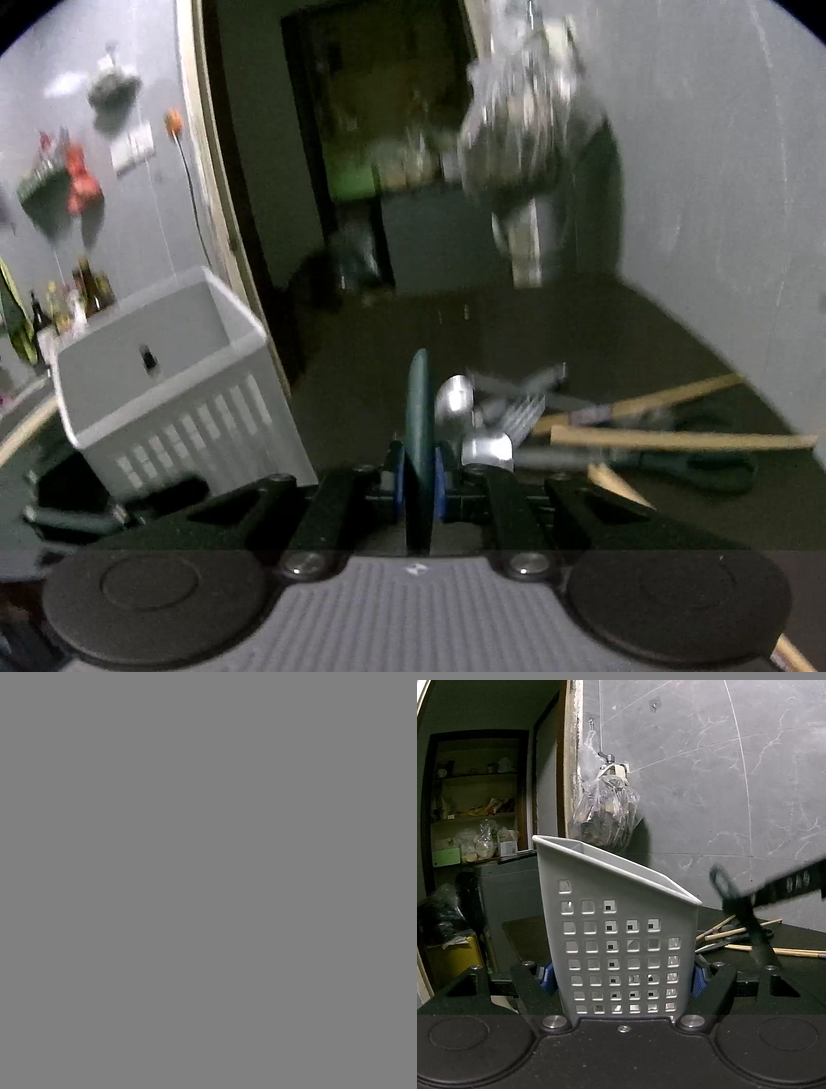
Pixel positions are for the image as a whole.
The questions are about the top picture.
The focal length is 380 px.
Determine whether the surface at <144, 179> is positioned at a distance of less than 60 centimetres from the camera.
No
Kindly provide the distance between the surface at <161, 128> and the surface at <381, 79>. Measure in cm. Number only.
136.8
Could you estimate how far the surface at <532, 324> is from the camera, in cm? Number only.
46.6
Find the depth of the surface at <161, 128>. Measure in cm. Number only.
69.2
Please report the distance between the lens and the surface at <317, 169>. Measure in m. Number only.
1.815
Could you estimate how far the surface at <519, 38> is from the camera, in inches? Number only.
18.5
